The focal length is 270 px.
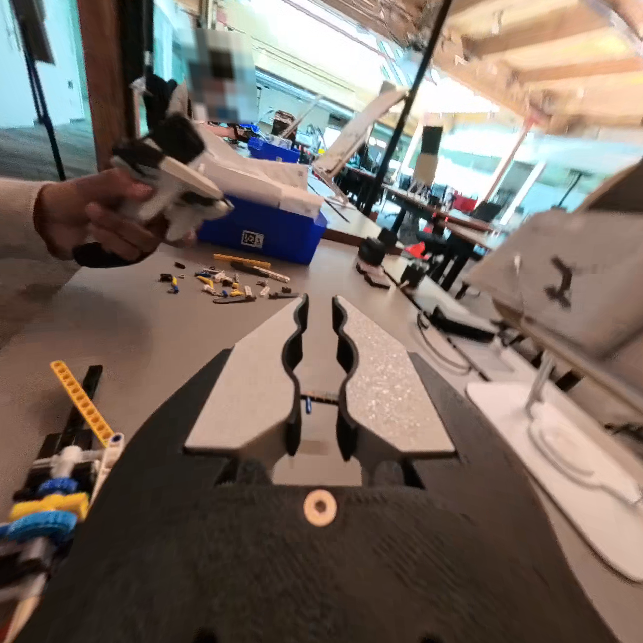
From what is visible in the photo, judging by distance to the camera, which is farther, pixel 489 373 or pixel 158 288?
pixel 489 373

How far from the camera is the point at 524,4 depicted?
12.525ft

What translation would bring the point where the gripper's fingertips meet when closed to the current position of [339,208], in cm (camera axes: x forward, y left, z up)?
(102.4, -7.7, 48.0)

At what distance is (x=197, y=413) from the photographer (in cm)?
7.2

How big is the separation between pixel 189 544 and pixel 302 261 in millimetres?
575

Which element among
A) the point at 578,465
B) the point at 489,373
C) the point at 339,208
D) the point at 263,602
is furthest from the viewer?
the point at 339,208

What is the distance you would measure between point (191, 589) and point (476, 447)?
6.2 cm

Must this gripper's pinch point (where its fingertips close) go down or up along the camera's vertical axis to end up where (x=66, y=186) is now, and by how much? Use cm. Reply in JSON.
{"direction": "up", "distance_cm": 11.6}

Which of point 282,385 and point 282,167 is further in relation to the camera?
point 282,167

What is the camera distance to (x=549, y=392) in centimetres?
47.4

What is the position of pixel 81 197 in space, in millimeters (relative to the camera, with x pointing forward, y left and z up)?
(260, 231, 119)

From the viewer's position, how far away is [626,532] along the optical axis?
274 millimetres

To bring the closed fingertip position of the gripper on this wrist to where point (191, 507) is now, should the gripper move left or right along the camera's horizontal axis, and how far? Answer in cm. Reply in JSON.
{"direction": "left", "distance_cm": 2.4}

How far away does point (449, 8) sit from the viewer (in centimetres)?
120.5

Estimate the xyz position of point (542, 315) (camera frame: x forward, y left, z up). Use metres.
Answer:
(0.285, -0.233, 0.007)

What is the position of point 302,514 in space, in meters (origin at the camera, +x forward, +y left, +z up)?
(0.049, 0.004, -0.035)

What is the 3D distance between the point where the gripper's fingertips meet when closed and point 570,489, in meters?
0.37

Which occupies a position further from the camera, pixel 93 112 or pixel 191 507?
pixel 93 112

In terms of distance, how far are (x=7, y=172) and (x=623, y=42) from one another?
735.7 cm

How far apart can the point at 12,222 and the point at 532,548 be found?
1.365ft

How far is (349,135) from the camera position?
1.22m

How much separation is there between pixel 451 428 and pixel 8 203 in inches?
15.75

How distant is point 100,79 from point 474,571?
2065 millimetres

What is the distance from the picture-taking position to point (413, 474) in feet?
0.20

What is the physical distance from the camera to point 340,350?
0.351ft

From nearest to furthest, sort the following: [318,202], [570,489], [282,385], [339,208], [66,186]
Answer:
[282,385]
[66,186]
[570,489]
[318,202]
[339,208]

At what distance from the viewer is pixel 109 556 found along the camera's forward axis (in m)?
0.05
